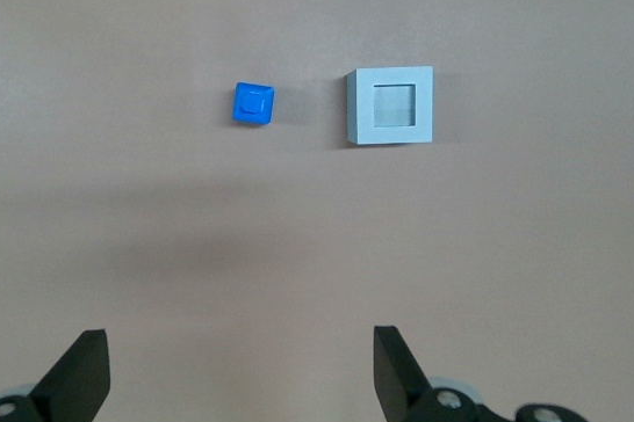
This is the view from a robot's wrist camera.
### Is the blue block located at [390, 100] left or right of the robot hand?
Right.

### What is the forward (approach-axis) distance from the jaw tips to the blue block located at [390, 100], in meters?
0.403 meters.

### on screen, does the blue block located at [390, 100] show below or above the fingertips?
Above.

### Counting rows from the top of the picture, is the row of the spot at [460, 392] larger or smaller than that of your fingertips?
Larger.

